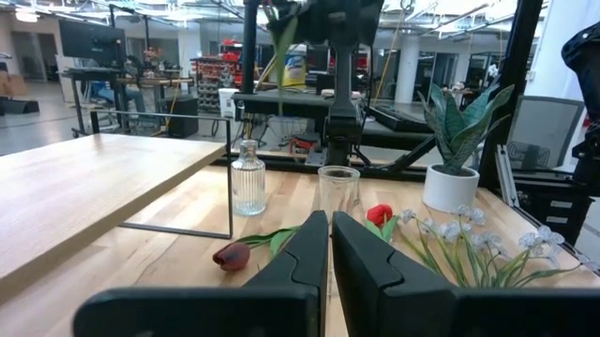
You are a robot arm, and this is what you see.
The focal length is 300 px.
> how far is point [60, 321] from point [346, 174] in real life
Approximately 16 inches.
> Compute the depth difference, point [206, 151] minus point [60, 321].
Approximately 4 inches.
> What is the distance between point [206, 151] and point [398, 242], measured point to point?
Approximately 12 inches.
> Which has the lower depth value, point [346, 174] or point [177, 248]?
Point [177, 248].
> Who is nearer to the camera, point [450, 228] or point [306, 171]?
Point [450, 228].
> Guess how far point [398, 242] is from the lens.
Approximately 18 inches.
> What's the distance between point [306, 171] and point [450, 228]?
Approximately 15 inches.
